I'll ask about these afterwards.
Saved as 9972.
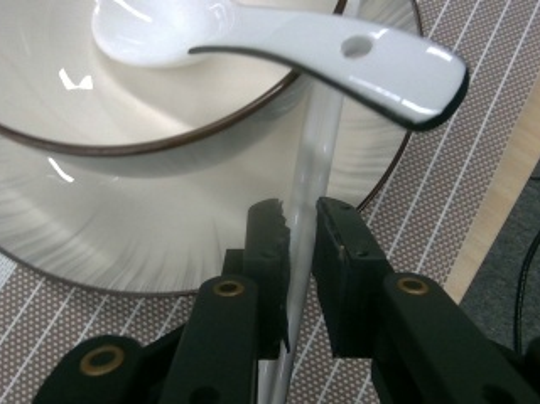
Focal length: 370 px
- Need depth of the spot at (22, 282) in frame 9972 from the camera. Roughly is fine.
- 14 centimetres
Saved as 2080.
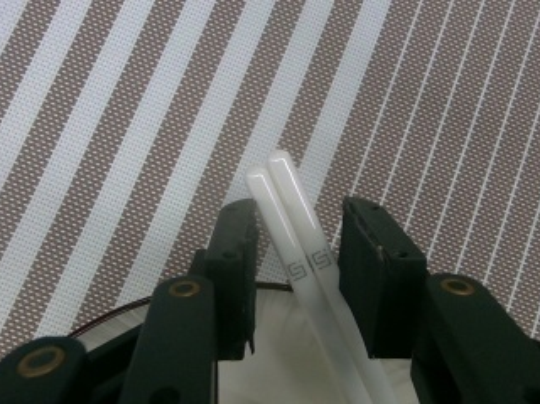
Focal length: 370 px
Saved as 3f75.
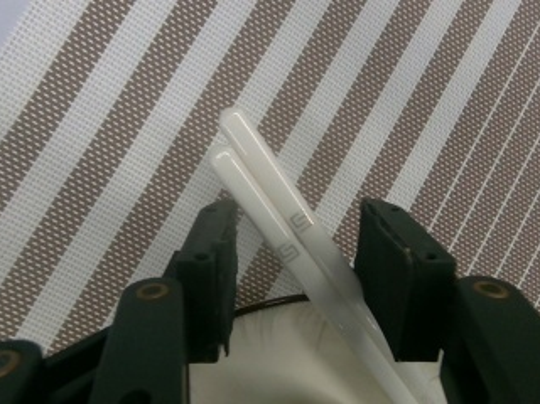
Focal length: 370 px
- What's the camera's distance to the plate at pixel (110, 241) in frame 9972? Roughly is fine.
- 13 centimetres
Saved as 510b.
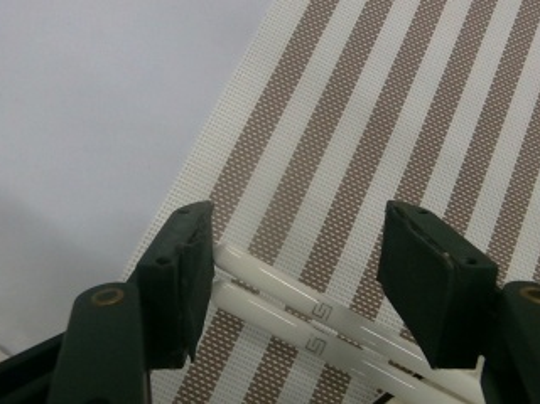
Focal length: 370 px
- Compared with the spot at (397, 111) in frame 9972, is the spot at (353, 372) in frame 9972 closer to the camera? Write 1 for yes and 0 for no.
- 0
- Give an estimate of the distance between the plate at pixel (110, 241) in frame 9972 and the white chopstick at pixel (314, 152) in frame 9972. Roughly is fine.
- 8 centimetres
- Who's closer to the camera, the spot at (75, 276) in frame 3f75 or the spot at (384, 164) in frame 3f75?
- the spot at (75, 276) in frame 3f75
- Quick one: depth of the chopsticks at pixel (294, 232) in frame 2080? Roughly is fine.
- 11 centimetres
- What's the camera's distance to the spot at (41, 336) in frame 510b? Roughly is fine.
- 13 centimetres
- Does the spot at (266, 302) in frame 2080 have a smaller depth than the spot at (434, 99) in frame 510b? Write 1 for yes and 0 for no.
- 1
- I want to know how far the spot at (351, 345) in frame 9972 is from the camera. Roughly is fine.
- 8 centimetres
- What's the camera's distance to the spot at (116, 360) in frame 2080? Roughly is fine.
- 6 centimetres
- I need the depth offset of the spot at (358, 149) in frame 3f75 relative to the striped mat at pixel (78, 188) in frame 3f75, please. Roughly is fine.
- 2 centimetres
